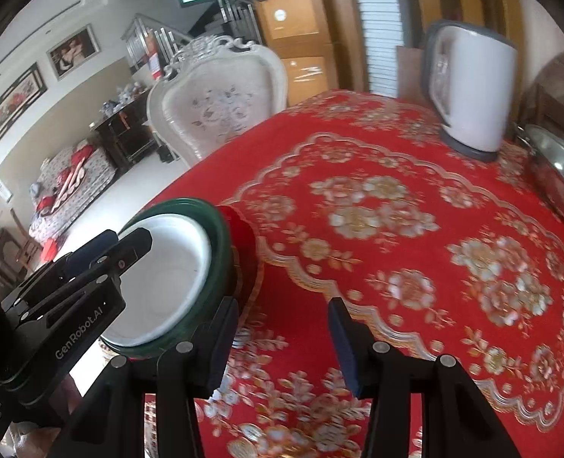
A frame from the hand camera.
[request] From where this photo was taken, how far away is point (x=218, y=65) in cm? Tell me briefly.
[reply] From the lens, point (x=218, y=65) is about 60.6 centimetres away.
[request] Give the 3D distance separating point (x=218, y=65) and point (x=273, y=183). Measure in cm. Tell me briefly.
[reply] The estimated distance from point (x=273, y=183) to point (x=218, y=65) is 56.9 centimetres.
[request] For this image, is the camera closer to point (x=145, y=160) or not, when compared with point (x=273, y=183)?
[reply] No.
[request] am i right that point (x=359, y=378) is further from camera than point (x=262, y=226)
[reply] No.
[request] Please compute the straight-line distance between point (x=359, y=378) and point (x=453, y=120). Measure in cm. Tell me briefly.
[reply] Straight-line distance, point (x=359, y=378) to point (x=453, y=120): 43.3 centimetres.
[request] What's the distance from my viewpoint to point (x=453, y=120) in cm? Tell me briefly.
[reply] The depth at point (x=453, y=120) is 29.7 centimetres.
